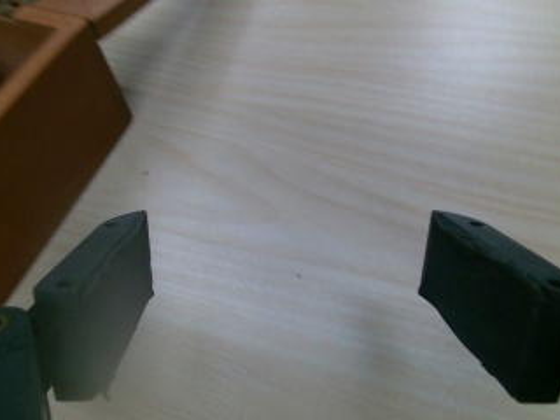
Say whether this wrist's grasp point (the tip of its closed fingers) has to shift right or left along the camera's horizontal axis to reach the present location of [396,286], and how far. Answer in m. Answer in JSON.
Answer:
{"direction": "right", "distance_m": 0.040}

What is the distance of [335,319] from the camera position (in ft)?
0.43

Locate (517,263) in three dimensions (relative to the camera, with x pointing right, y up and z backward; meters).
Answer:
(0.043, -0.010, -0.072)

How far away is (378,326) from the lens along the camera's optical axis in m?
0.13

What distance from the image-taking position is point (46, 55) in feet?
0.41

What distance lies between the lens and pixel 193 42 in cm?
19.5

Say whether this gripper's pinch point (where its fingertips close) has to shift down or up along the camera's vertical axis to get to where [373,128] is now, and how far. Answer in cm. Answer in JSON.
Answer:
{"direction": "up", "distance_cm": 4.2}

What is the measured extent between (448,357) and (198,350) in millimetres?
81

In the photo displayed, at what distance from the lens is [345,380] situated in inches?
4.79

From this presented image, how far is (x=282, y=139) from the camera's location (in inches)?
6.55

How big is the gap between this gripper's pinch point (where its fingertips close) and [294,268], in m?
0.03

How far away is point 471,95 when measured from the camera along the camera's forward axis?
0.18 metres

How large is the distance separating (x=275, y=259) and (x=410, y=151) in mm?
74

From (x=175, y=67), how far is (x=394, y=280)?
143 millimetres

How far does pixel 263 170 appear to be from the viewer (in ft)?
0.52

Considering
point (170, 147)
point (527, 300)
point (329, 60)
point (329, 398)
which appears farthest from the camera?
point (329, 60)

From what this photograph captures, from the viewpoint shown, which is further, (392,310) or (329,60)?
(329,60)

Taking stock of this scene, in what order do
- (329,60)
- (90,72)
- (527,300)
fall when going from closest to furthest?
(527,300) → (90,72) → (329,60)

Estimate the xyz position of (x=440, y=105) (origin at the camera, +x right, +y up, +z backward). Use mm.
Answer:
(71, 47, -175)

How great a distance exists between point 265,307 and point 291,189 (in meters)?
0.05

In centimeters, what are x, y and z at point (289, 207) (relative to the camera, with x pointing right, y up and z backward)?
(0.4, 0.1, -15.1)

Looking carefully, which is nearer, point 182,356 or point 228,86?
point 182,356

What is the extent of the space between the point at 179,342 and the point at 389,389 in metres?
0.07

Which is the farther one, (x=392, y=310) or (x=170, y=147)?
(x=170, y=147)

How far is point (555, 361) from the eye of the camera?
0.07m

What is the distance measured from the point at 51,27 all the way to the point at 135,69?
0.05m

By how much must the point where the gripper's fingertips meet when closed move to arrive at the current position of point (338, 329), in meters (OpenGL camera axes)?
(0.019, -0.034, -0.016)
